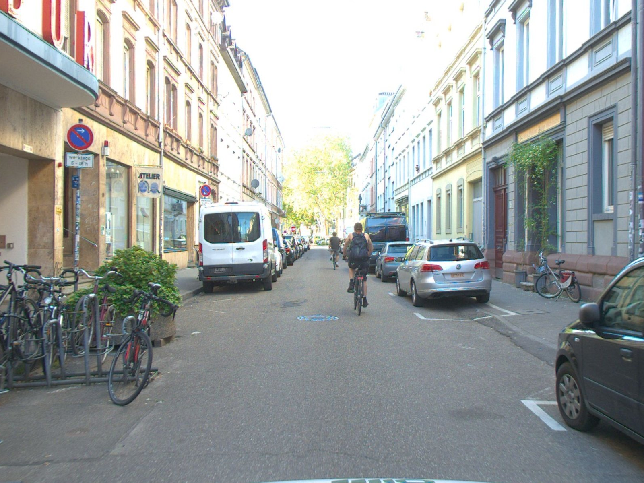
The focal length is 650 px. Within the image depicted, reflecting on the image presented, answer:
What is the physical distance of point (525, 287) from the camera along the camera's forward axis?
691 inches

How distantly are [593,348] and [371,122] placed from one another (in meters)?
69.5

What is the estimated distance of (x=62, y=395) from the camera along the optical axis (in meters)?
6.86

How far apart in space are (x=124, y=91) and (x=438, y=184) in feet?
59.4

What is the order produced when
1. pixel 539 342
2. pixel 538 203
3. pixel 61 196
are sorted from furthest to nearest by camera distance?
pixel 538 203 → pixel 61 196 → pixel 539 342

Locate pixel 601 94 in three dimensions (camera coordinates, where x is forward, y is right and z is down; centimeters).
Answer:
(1358, 595, -297)

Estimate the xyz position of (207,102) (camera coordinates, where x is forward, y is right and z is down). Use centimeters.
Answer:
(3410, -597, -688)

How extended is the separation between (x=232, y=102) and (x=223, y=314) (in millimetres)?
31861

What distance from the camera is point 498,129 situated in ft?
71.5

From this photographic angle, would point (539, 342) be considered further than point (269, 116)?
No

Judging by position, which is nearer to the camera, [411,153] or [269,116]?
[411,153]

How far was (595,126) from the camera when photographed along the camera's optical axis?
13980 mm

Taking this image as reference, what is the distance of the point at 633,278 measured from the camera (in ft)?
14.9

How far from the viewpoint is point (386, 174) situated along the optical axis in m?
59.2

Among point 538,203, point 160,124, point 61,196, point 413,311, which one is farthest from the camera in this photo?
point 160,124

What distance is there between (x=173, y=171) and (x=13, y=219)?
11.8 meters

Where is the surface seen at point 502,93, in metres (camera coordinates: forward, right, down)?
(22.10, 6.20, -4.86)

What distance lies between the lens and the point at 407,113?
4490 cm

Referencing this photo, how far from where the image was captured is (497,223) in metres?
22.6

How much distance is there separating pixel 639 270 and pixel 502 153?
17176 mm

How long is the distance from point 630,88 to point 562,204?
15.6ft

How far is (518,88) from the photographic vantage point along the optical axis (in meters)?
19.5
